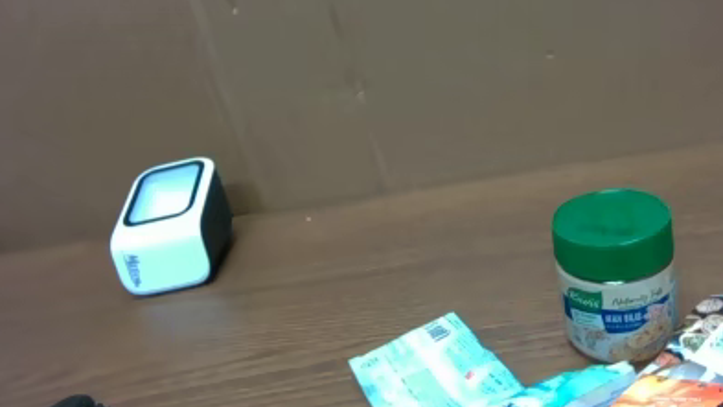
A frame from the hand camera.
**between the point at column 2, row 310 and the point at column 600, row 175 which is further from camera
A. the point at column 2, row 310
B. the point at column 600, row 175**
A

**Please tell me the depth of the point at column 688, row 212 as seen from the camera.
A. 45.4 cm
B. 86.0 cm**
A

**Is the point at column 407, row 279 nearer to the camera than the point at column 631, row 310, or the other way round?
A. the point at column 631, row 310
B. the point at column 407, row 279**
A

**Which object lies further away from the lens, the point at column 157, row 223 or the point at column 313, row 321?
A. the point at column 313, row 321
B. the point at column 157, row 223**
B

**If I drew a straight line from the point at column 157, row 223 to the point at column 688, row 212, how long would it be?
A. 46.5 cm
B. 98.5 cm**
A

**What is the distance between the point at column 407, row 279 and the point at column 631, row 310, measured point to point?
A. 20.5 cm
B. 14.0 cm
C. 9.6 cm**
A

